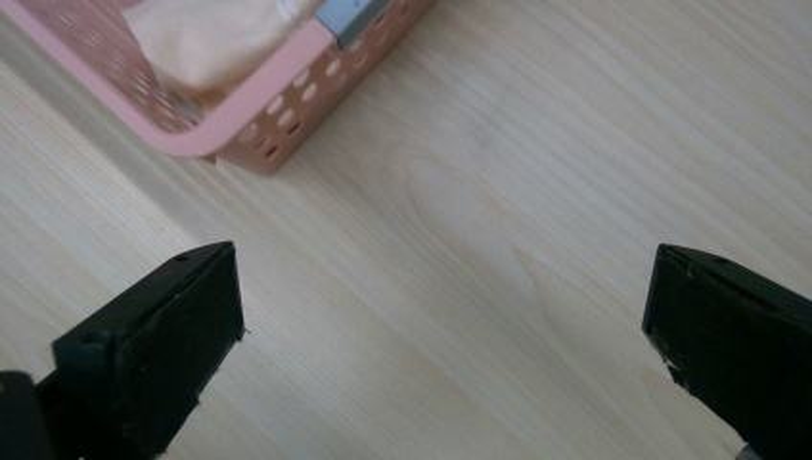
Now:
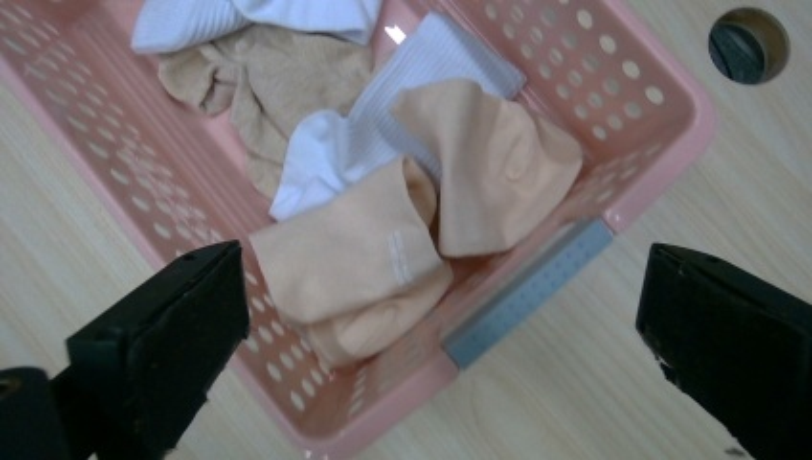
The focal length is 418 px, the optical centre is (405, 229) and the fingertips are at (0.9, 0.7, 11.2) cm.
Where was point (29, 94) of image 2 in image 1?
out of view
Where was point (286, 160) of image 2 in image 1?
out of view
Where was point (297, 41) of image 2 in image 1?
out of view
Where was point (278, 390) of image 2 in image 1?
[145, 108]
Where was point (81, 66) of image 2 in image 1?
out of view
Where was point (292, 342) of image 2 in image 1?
[179, 104]
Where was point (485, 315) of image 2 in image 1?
out of view
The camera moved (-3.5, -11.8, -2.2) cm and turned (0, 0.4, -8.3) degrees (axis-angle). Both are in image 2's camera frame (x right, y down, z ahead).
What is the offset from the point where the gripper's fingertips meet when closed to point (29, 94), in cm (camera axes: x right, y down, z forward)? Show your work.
Same point in image 1: out of view, so can't triangulate
Depth by eye ≈ 16.2 cm
Right of the camera = (x - centre x) · depth / focal length = (29 - 405) · 16.2 / 418 = -14.6 cm
Down from the camera = (y - centre y) · depth / focal length = (94 - 229) · 16.2 / 418 = -5.2 cm
Offset = (right, down, depth) - fingertips = (-14.6, -5.2, 16.2) - (0.9, 0.7, 11.2) = (-15.5, -5.9, 5.0) cm
Between the fingers? no
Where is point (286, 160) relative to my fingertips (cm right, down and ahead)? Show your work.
Same point in image 1: out of view, so can't triangulate
Depth by eye ≈ 22.4 cm
Right of the camera = (x - centre x) · depth / focal length = (286 - 405) · 22.4 / 418 = -6.4 cm
Down from the camera = (y - centre y) · depth / focal length = (160 - 229) · 22.4 / 418 = -3.7 cm
Offset = (right, down, depth) - fingertips = (-6.4, -3.7, 22.4) - (0.9, 0.7, 11.2) = (-7.3, -4.4, 11.2) cm
Between the fingers? no
